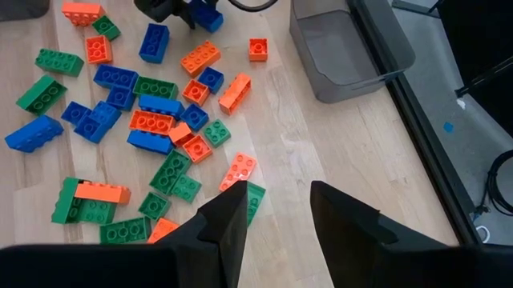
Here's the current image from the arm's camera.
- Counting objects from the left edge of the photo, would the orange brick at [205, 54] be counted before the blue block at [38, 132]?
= no
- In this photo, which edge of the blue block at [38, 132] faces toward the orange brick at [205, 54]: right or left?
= right
